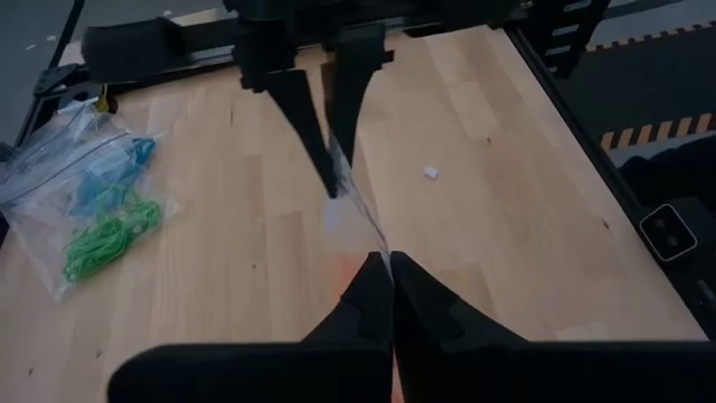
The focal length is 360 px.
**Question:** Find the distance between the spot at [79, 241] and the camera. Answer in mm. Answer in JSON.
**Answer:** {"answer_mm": 414}

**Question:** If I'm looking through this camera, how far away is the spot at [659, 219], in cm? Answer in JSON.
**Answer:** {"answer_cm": 33.2}

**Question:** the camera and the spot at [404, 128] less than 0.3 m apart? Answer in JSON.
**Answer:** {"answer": false}

